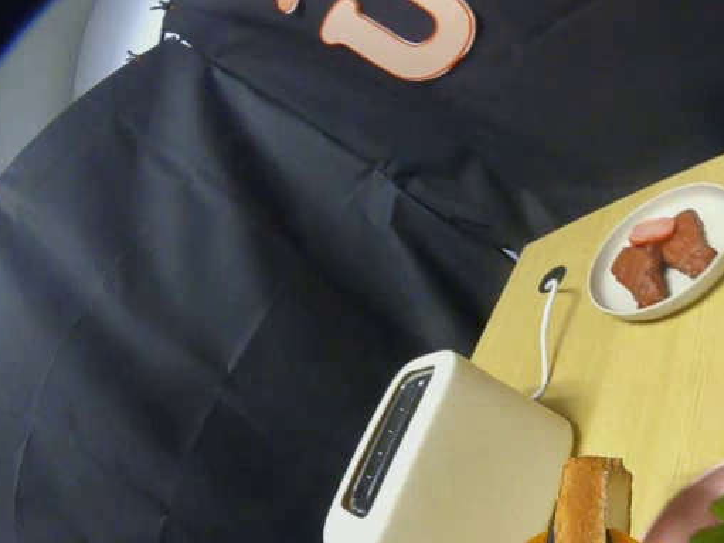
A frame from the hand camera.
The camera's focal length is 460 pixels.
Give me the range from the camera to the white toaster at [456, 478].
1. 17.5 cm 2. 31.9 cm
2. 31.9 cm

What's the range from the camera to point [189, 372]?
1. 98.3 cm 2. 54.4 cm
1. 98.3 cm

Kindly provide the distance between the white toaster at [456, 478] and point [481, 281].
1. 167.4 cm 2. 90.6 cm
2. 90.6 cm

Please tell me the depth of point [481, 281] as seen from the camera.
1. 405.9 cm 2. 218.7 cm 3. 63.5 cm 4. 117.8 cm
4. 117.8 cm

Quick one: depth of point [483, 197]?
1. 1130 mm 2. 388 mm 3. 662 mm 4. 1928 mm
1. 1130 mm

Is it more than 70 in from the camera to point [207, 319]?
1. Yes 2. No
2. No

